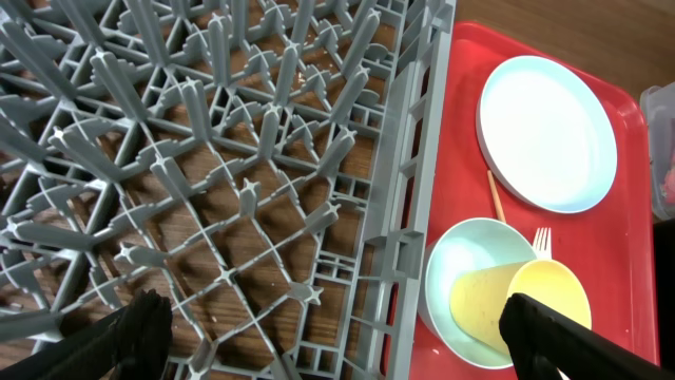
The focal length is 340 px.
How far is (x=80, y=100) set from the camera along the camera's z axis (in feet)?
0.863

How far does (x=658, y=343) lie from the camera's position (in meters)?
0.358

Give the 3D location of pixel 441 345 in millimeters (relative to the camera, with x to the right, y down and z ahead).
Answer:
(92, 138, 304)

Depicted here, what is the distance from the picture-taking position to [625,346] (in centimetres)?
35.7

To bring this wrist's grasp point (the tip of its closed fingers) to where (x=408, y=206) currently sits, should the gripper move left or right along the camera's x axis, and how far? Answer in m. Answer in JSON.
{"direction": "right", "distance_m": 0.057}

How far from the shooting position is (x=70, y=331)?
23.6cm

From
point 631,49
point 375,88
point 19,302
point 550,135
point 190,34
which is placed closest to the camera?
point 19,302

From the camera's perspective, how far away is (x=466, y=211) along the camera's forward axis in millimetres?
344

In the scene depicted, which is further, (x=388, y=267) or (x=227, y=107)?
(x=227, y=107)

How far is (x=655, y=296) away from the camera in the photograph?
0.367 metres

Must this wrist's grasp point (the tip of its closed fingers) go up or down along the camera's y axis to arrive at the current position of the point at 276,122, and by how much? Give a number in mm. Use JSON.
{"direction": "up", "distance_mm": 79}

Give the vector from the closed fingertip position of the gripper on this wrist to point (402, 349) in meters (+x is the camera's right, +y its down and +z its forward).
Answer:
(0.038, 0.057, 0.100)

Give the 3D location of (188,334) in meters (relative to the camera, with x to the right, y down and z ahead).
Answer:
(-0.111, 0.106, 0.253)

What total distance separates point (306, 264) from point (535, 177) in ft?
0.879

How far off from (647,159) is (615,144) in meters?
0.063

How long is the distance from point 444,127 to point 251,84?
0.200m

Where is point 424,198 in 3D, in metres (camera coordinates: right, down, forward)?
(0.056, 0.005, 0.222)

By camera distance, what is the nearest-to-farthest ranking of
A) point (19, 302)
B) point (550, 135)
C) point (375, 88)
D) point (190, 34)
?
1. point (19, 302)
2. point (190, 34)
3. point (375, 88)
4. point (550, 135)

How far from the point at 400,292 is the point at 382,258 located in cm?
5.6

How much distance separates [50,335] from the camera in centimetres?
22.3

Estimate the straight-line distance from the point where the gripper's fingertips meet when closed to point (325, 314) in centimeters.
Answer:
20.0

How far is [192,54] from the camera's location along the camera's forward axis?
0.299 m

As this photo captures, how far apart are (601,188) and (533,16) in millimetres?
242

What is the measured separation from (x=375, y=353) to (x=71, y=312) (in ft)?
0.703

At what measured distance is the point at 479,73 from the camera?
1.287 feet

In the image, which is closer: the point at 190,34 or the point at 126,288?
the point at 126,288

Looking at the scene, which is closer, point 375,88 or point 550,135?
point 375,88
